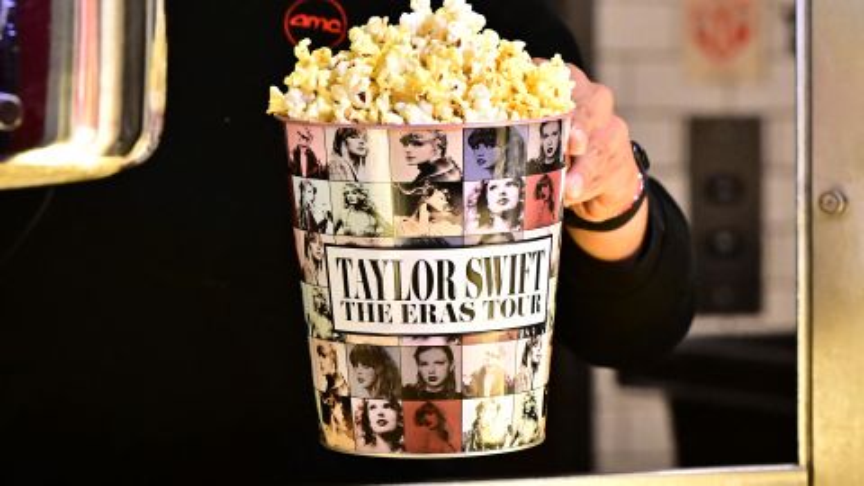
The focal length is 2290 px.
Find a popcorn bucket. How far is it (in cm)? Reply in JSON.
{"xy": [429, 281], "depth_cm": 144.8}
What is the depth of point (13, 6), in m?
1.13
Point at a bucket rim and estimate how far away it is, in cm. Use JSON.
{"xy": [425, 126], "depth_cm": 141.1}
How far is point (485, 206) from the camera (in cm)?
143.8
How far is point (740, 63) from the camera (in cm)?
172.6
